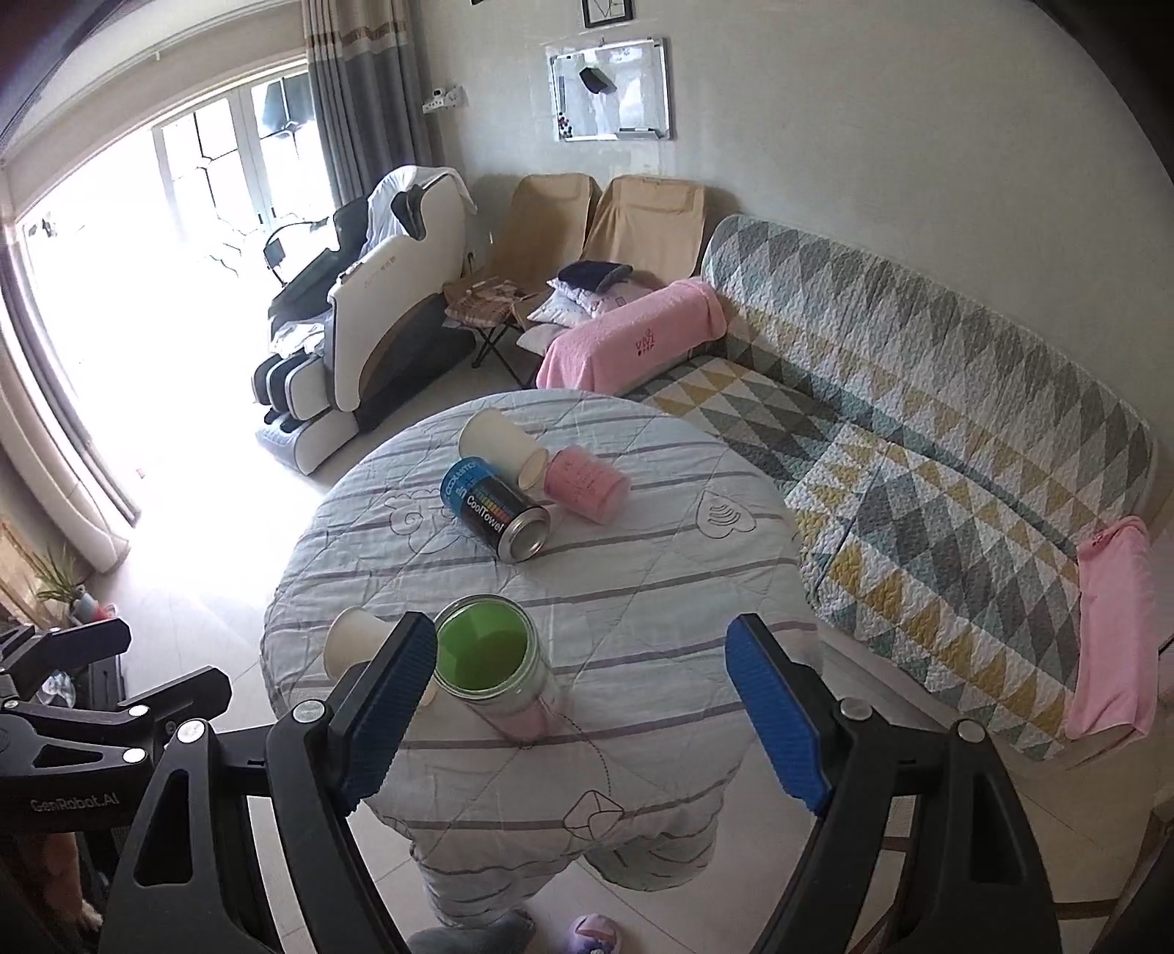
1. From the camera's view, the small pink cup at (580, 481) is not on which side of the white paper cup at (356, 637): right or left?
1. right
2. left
2
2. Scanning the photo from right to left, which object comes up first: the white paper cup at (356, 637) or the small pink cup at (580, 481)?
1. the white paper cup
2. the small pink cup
2
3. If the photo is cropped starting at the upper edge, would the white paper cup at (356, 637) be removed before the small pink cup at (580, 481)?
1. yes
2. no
2
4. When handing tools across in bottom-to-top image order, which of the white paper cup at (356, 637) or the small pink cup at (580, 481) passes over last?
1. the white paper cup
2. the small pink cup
2
